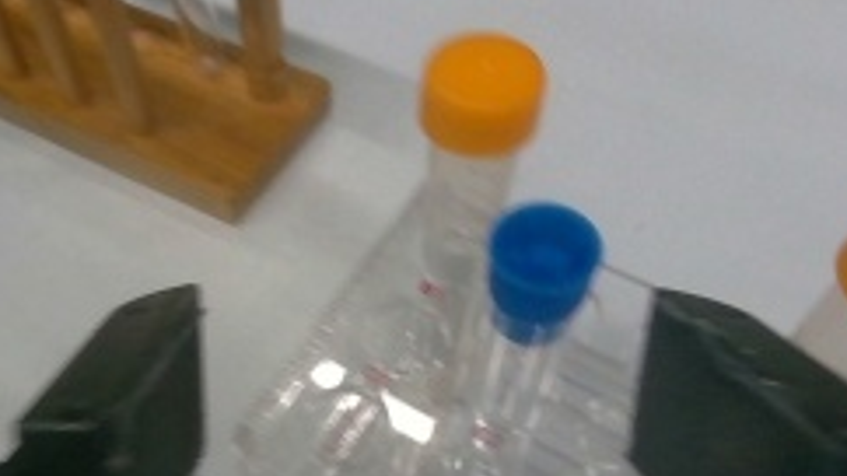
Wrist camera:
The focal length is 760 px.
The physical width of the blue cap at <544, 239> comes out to 1.4 centimetres.
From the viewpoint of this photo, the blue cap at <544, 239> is 11.2 centimetres away.
